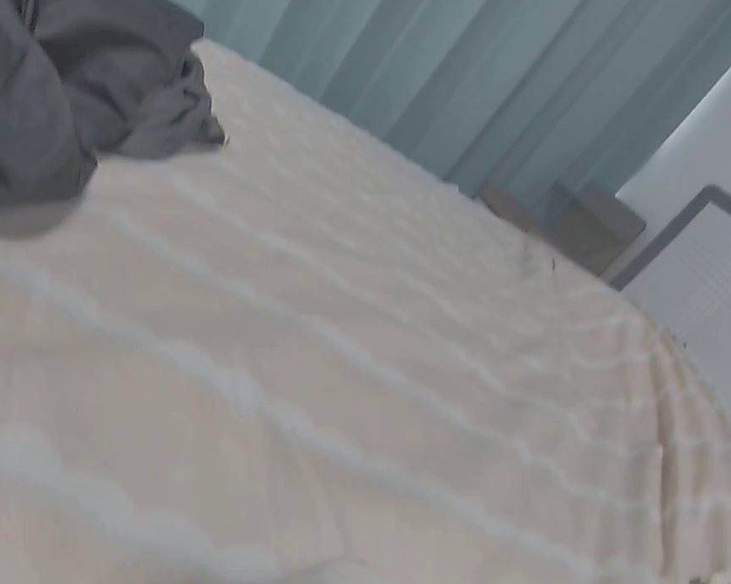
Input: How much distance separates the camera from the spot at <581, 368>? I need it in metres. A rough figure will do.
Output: Approximately 0.51 m
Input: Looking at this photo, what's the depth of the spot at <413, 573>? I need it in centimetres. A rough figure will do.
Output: Approximately 16 cm
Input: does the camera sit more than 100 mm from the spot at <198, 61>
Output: Yes
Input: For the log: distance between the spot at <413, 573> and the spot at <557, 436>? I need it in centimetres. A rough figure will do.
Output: Approximately 23 cm
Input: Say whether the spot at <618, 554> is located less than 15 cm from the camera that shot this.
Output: No
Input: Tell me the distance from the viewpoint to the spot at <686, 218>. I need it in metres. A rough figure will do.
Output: Approximately 1.04 m
